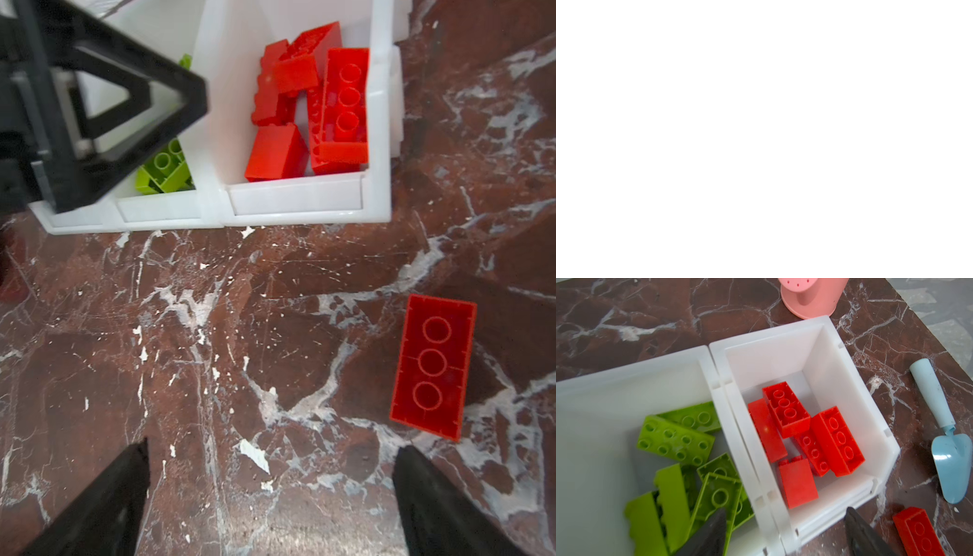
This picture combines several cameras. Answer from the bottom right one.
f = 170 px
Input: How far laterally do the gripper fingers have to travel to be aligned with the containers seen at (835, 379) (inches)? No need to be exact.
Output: right: 2
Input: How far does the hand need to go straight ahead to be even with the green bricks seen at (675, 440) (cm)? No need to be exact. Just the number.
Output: 8
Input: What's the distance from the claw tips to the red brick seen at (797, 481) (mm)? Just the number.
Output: 71
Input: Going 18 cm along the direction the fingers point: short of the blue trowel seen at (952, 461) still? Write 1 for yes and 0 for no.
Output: 0
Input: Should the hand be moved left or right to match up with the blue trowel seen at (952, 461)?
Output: right
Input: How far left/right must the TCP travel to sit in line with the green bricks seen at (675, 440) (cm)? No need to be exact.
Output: left: 11
